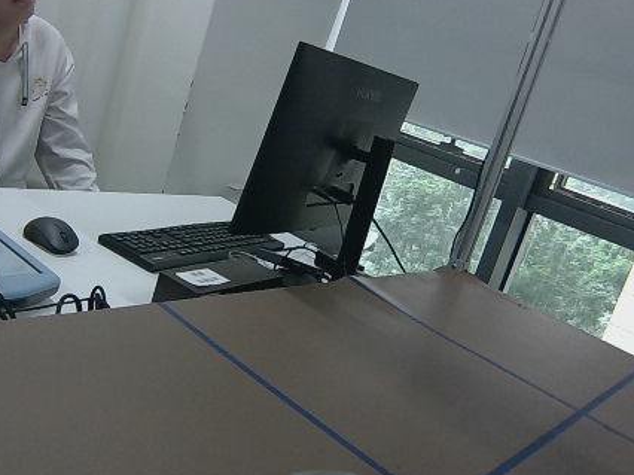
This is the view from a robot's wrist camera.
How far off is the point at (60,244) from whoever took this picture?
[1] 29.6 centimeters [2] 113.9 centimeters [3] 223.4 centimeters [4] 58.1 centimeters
[2] 113.9 centimeters
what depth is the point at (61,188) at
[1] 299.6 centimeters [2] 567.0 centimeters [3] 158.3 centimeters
[3] 158.3 centimeters
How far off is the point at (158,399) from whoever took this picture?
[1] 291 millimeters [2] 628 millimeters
[2] 628 millimeters
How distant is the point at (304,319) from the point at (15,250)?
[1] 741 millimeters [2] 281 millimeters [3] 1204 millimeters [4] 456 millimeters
[4] 456 millimeters
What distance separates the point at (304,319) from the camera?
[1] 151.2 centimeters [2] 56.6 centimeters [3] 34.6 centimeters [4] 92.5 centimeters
[4] 92.5 centimeters
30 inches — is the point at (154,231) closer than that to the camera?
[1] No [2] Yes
[1] No
